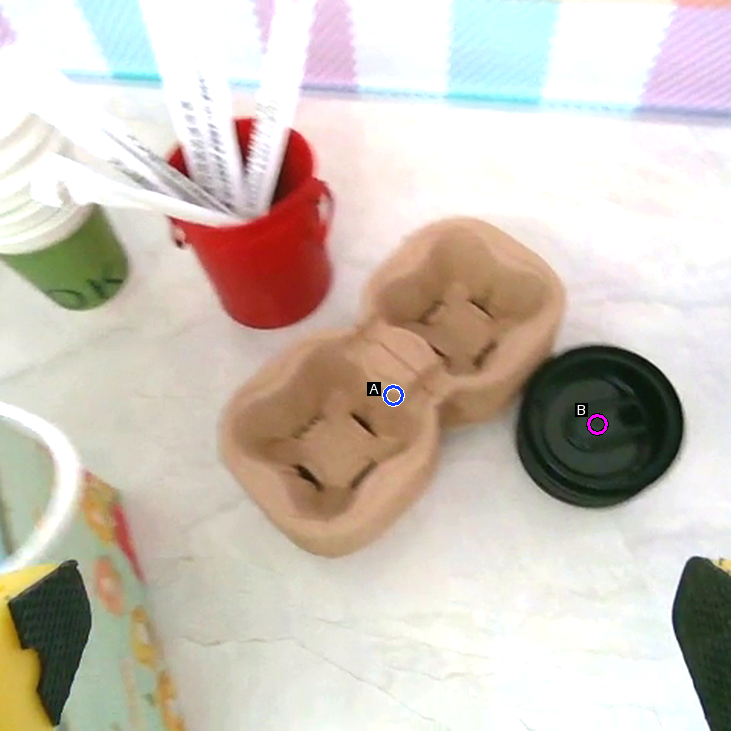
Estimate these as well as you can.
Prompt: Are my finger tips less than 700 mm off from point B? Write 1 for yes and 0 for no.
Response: 1

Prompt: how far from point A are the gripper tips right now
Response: It's 233 mm.

